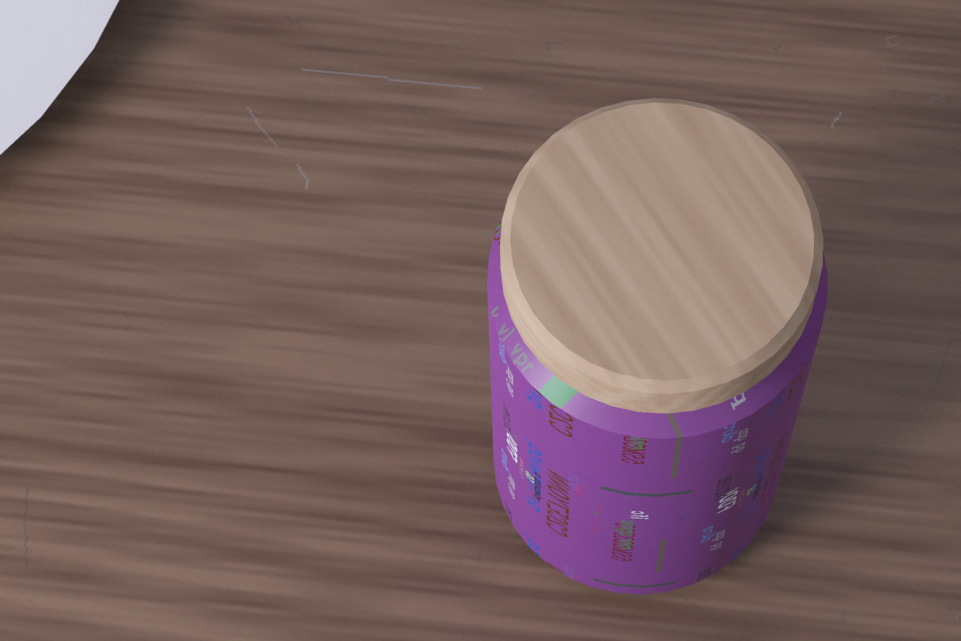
Measured from the camera, pixel [273, 290] is 66.0 centimetres away.
Measured from the camera, pixel [204, 410] is 64.9 centimetres away.
Measured from the camera, the jar seen at [650, 341] is 50.7 centimetres away.
Measured from the camera, pixel [679, 103] is 52.6 centimetres away.
Measured from the camera, pixel [218, 538] is 63.6 centimetres away.
Measured from the camera, pixel [528, 228] is 51.6 centimetres away.
From the look of it, pixel [38, 97] is 66.1 centimetres from the camera.
